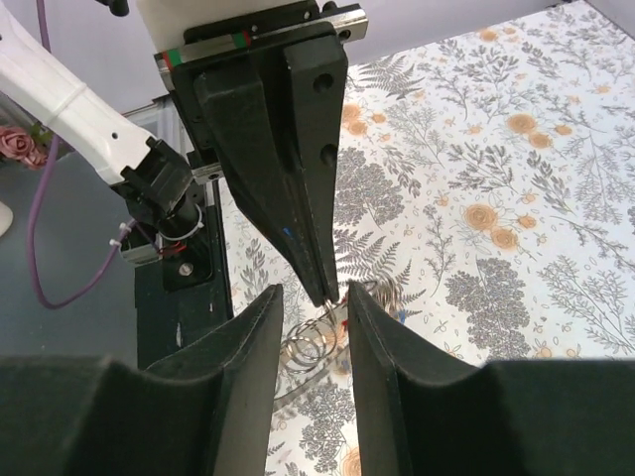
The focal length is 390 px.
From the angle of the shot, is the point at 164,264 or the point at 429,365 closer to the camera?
the point at 429,365

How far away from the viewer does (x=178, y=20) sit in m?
0.127

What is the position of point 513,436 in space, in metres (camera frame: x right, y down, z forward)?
(0.016, 0.015, 0.031)

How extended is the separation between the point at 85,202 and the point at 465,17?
76.7cm

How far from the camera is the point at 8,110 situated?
2.102 feet

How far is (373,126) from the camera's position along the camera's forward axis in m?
0.616

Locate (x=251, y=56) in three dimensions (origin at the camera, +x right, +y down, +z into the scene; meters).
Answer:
(-0.023, -0.064, 0.132)

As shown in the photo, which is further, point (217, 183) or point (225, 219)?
point (217, 183)

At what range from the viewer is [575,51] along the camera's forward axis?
0.631 m

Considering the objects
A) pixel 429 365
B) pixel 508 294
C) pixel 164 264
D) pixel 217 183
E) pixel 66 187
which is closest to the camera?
pixel 429 365

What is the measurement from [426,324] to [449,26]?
610 mm

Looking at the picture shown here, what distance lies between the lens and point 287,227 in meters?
0.176

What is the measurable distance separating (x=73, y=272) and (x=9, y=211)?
0.661 feet

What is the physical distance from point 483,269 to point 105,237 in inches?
21.19

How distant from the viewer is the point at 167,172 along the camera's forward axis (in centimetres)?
45.5

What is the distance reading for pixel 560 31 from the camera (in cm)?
66.4

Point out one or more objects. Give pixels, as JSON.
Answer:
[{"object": "coiled rings", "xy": [310, 347]}]

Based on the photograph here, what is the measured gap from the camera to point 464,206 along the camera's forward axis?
0.512 metres
